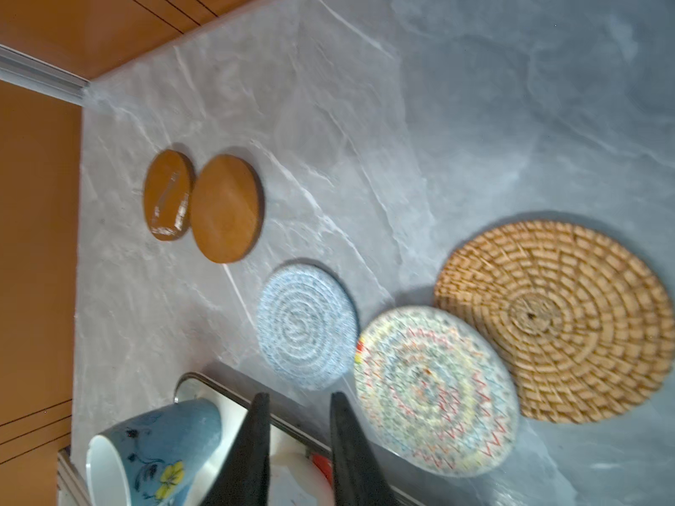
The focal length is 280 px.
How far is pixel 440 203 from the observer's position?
0.203 metres

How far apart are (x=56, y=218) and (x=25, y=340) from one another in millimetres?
229

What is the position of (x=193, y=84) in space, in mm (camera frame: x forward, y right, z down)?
(328, -180, -196)

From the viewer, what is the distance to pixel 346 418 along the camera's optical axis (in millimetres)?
80

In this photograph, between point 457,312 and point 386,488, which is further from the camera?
point 457,312

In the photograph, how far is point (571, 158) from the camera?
0.175 metres

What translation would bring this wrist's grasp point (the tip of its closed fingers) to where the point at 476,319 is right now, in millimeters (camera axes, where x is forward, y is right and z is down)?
(100, 100, -8)

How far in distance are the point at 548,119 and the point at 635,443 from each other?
0.549ft

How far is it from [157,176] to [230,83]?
15.1 cm

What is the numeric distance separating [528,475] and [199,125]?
0.413m

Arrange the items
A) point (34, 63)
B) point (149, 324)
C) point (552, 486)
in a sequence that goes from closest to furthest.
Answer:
point (552, 486), point (149, 324), point (34, 63)

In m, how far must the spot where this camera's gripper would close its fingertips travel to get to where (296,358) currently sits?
0.172

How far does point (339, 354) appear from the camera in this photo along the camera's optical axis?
240 millimetres

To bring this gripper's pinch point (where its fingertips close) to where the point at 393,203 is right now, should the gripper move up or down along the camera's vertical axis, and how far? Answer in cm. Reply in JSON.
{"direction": "up", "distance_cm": 8.2}

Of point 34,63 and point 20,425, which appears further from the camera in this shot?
point 20,425

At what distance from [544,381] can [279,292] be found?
196 millimetres

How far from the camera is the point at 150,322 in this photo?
0.382 meters

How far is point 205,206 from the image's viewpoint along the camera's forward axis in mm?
303

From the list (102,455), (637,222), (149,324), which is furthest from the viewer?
(149,324)

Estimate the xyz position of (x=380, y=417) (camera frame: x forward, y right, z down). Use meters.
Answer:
(0.226, 0.031, 0.117)

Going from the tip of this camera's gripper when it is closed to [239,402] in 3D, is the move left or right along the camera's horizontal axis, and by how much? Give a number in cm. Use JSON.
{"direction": "left", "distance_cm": 8.7}

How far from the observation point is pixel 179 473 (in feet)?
0.809

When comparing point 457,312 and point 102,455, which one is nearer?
point 457,312

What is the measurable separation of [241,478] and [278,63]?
30.3 cm

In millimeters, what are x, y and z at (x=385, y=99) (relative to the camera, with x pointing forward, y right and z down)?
(221, 35, -110)

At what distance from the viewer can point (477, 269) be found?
192 mm

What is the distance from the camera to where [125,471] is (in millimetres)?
211
